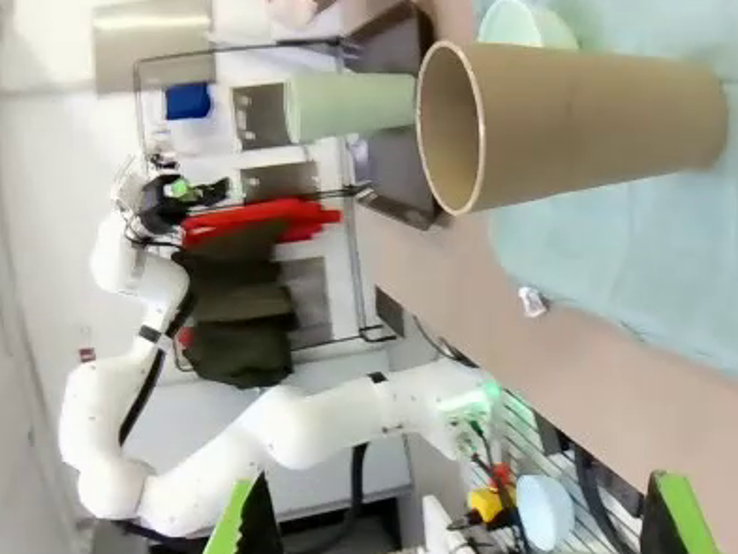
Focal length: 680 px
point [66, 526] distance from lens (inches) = 169.6
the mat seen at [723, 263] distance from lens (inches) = 13.9
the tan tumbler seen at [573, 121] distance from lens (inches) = 11.9
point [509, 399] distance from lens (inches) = 42.3
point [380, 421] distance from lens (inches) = 43.8
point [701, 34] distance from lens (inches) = 13.3
